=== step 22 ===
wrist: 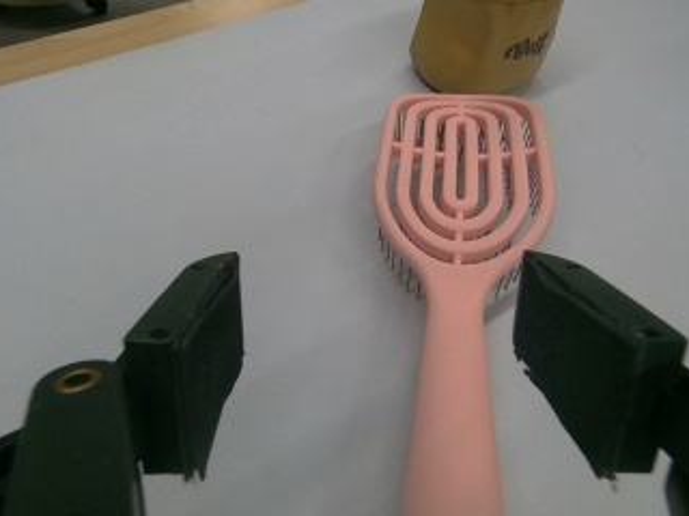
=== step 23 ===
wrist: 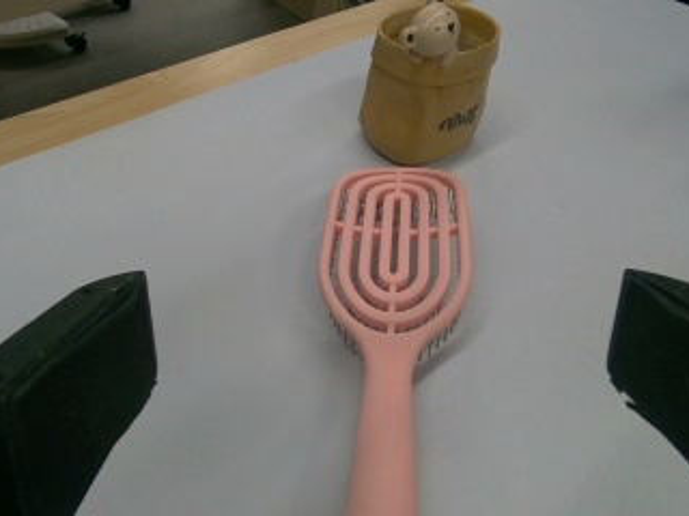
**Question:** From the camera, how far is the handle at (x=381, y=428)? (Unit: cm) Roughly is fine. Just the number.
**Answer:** 18

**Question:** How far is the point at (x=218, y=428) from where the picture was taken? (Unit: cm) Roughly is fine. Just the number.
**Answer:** 21

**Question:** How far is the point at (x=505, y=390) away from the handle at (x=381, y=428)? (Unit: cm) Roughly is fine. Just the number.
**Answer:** 7

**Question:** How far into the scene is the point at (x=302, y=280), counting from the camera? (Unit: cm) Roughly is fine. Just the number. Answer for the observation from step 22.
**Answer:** 20

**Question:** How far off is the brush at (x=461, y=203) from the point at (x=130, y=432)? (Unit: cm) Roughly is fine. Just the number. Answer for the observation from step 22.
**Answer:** 16

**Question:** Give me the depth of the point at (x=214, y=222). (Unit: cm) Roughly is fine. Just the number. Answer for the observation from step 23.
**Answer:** 29

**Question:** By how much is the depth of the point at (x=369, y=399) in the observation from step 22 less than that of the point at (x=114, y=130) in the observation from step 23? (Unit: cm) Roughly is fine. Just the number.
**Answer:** 17

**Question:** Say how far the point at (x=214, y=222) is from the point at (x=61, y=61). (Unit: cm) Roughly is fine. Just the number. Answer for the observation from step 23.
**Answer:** 172

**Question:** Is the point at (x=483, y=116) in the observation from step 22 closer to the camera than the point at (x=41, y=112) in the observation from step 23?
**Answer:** Yep

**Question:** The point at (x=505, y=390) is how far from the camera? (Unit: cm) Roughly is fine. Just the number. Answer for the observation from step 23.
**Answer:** 22

